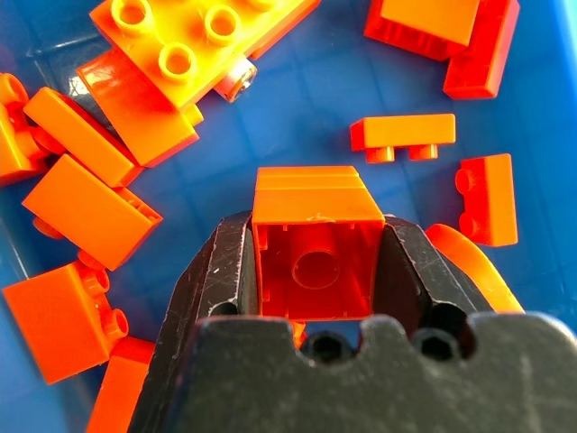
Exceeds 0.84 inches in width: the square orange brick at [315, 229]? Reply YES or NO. YES
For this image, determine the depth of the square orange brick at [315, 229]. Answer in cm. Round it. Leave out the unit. 9
